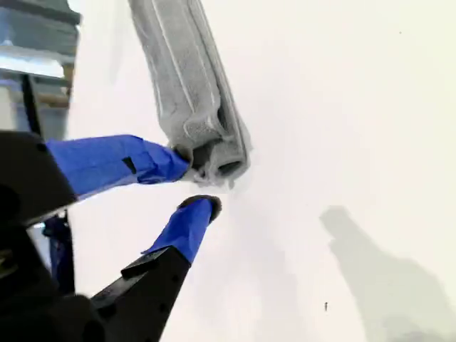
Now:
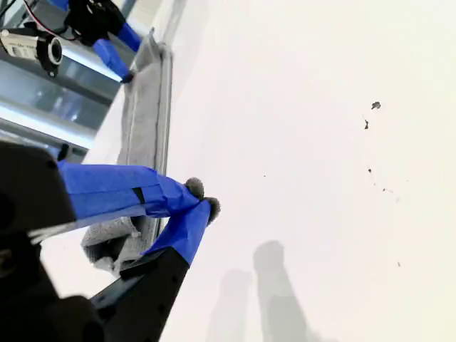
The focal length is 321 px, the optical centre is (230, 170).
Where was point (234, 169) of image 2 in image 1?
[354, 42]
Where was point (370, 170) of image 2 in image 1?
out of view
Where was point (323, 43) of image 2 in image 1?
out of view
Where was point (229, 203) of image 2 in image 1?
[356, 79]
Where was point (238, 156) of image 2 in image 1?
[354, 26]
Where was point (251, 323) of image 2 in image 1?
[425, 179]
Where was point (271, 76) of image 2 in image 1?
out of view
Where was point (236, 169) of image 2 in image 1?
[355, 41]
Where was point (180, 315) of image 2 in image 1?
[322, 194]
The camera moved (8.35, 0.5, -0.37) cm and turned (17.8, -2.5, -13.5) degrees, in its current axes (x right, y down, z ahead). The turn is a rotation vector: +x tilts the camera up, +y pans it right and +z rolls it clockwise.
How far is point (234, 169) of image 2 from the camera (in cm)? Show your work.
Same point in image 1: (354, 42)
Lens distortion: small
With the camera's turn undone = (354, 42) rotated by (-17.8, 2.5, 13.5) degrees = (377, 178)
Disparity in x = 377 − 234 = 143 px
Pixels from centre = 377 − 230 = 147 px
Depth = (focal length × move right − pixels from centre × move ahead) / disparity = (321 × 8.35 − 147 × (-0.37)) / 143 = (2680.35 − (-54.39)) / 143 = 2734.74 / 143 = 19.1 cm
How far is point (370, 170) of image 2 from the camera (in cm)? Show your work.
Same point in image 1: out of view, so can't triangulate
Estimated depth ≈ 12.1 cm
